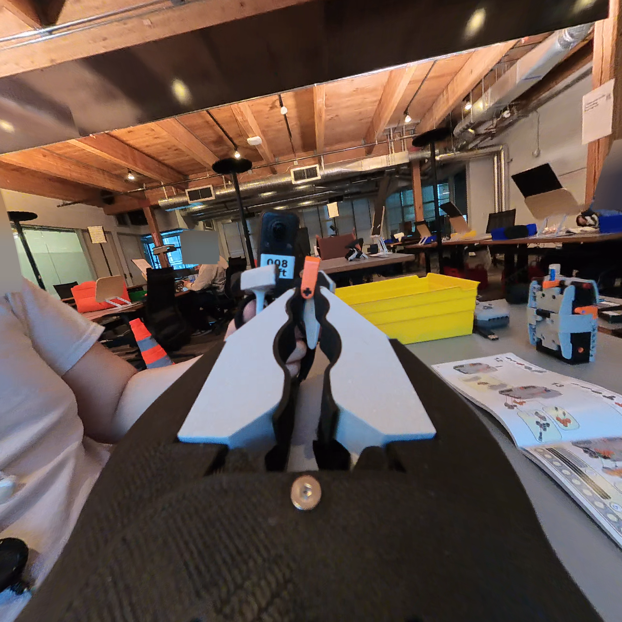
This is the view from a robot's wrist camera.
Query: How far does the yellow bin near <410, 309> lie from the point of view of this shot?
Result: 49 cm
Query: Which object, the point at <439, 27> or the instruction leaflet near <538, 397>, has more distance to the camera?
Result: The point at <439, 27>
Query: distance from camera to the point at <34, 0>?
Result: 227 cm
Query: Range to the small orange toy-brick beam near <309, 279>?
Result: 14 cm
